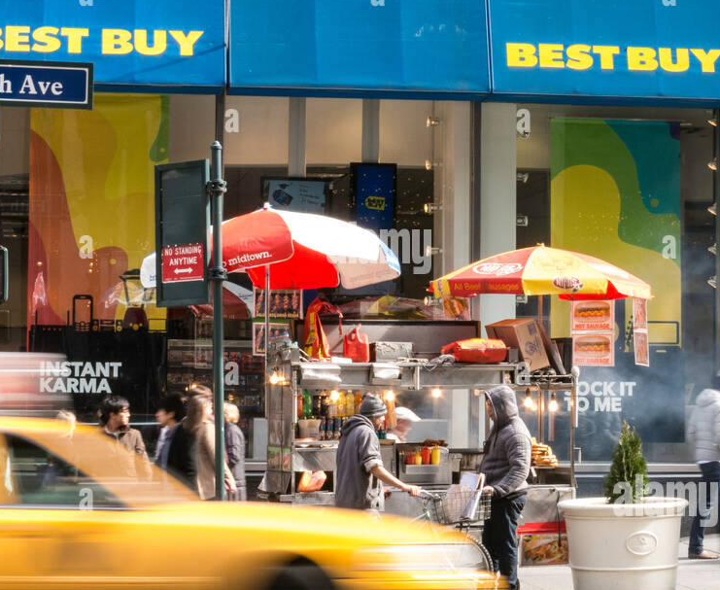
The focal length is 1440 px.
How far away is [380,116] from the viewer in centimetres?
1684

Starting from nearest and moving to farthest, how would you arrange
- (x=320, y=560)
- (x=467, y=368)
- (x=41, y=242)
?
(x=320, y=560) < (x=467, y=368) < (x=41, y=242)

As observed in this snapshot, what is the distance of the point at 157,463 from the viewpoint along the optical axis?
43.1 ft

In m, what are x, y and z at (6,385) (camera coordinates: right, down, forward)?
(-2.19, 0.56, 8.91)

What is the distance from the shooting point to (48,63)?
494 inches

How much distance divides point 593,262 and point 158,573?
7030 millimetres

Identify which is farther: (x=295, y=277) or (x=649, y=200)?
(x=649, y=200)

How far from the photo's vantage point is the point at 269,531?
8.37 metres

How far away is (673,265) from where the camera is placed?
17.2 meters

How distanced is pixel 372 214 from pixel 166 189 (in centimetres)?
532

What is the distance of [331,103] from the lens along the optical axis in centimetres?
1668

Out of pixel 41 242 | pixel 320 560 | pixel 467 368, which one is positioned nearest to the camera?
pixel 320 560

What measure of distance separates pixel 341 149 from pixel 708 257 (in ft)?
15.1

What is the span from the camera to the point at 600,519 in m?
11.7

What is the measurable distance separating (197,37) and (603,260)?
5.32 m

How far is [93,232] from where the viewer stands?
16275mm

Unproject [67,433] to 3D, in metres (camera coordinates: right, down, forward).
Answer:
(-1.71, 0.81, 8.40)

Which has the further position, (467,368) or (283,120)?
(283,120)

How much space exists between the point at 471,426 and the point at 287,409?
4.09 meters

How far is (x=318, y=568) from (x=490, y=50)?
9013mm

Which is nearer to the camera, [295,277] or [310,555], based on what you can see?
[310,555]

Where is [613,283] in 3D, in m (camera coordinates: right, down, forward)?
(2.41, -0.11, 13.60)

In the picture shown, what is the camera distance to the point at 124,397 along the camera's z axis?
15.9 meters
